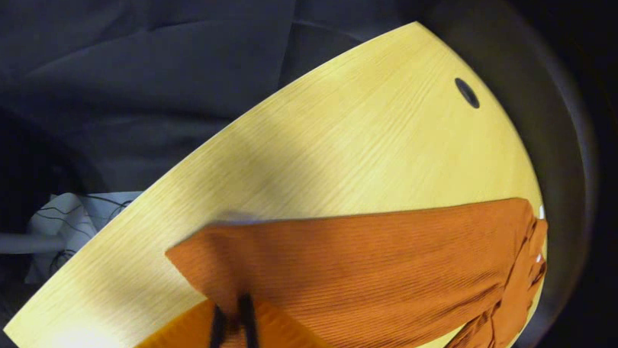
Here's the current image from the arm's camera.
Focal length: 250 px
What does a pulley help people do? It helps them lift or move loads by changing the direction of a pull on a rope, and several together can reduce the force needed.
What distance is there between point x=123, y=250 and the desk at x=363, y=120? approx. 204 mm
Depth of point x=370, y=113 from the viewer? approx. 199 mm
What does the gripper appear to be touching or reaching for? Its dark fingers are at or just over the orange fabric, though it isn't clear whether they have gripped it.
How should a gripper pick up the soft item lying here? It should pinch an edge or corner of the fabric gently and lift slowly so that it doesn't bunch up or snag.
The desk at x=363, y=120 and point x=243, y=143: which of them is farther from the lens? the desk at x=363, y=120
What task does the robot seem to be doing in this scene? It seems to be handling a piece of clothing or cloth, perhaps to fold it or spread it out.
